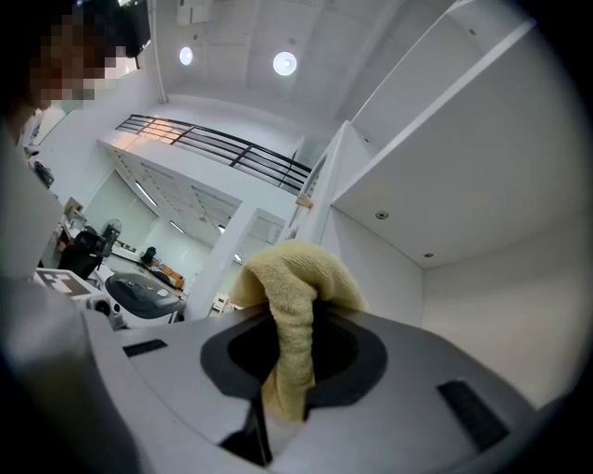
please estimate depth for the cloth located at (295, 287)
3.1 inches
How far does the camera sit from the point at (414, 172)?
3.7 inches
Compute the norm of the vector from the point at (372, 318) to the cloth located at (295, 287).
1.9 inches
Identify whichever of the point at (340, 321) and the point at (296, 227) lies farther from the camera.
the point at (296, 227)
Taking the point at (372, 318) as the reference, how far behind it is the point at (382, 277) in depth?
4.0 inches
